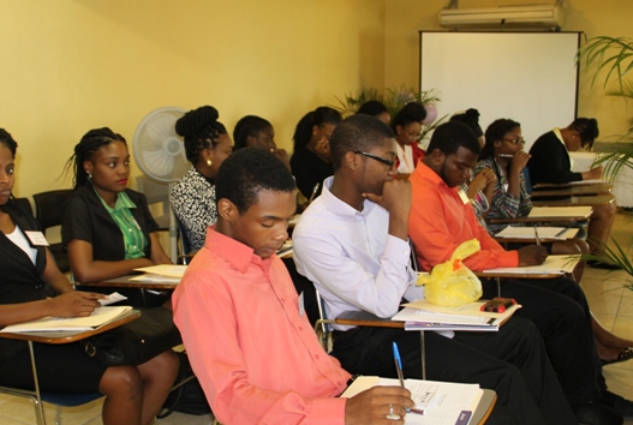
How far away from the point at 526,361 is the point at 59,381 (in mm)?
1646

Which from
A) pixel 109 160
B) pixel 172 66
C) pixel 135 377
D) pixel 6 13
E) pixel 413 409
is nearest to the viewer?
pixel 413 409

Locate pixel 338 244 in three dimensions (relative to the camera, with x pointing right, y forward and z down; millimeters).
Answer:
(73, 2449, 108)

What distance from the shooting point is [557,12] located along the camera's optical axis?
9.18m

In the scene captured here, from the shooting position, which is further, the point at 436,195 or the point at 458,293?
the point at 436,195

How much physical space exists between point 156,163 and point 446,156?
2165mm

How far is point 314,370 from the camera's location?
1870 mm

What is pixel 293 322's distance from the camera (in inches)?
73.7

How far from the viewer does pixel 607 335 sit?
3.76 metres

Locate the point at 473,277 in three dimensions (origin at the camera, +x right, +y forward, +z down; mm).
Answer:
(549, 2543, 229)

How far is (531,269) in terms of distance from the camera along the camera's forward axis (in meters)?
3.00

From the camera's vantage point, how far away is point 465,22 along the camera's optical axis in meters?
9.57

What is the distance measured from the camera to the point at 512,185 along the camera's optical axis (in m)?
4.67

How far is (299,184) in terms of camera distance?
542 cm

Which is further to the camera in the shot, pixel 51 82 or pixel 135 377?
pixel 51 82

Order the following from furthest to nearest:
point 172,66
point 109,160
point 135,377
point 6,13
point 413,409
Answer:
1. point 172,66
2. point 6,13
3. point 109,160
4. point 135,377
5. point 413,409

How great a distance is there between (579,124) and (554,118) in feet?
10.3

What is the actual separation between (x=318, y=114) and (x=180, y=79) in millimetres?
1361

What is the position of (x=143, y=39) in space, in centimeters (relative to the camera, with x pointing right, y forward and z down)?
(-136, 565, -137)

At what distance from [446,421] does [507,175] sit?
11.5 feet

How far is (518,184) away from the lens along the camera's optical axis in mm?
4661

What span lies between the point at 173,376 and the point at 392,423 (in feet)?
4.43
